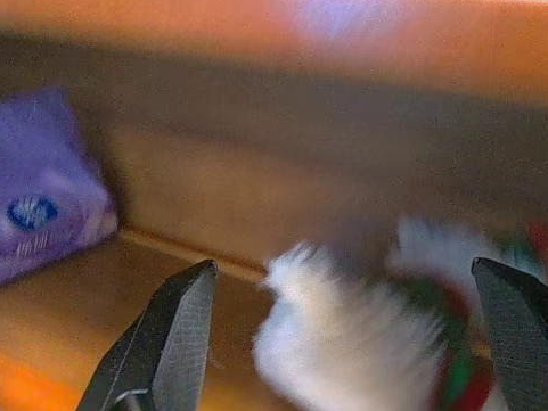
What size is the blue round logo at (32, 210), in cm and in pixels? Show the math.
Actual span ≈ 2.1 cm
Opposite edges: (31, 197), (34, 229)
Span in pixels = sqrt((34 - 31)^2 + (229 - 197)^2) = 32 px
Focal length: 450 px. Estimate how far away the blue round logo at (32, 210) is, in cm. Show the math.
Depth = focal length * actual span / span in pixels = 450 * 2.1 / 32 = 29.5 cm
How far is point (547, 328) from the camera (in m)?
0.080
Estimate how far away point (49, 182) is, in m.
0.294
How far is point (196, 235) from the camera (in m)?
0.327
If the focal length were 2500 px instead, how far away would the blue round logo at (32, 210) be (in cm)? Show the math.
Depth = focal length * actual span / span in pixels = 2500 * 2.1 / 32 = 164.1 cm
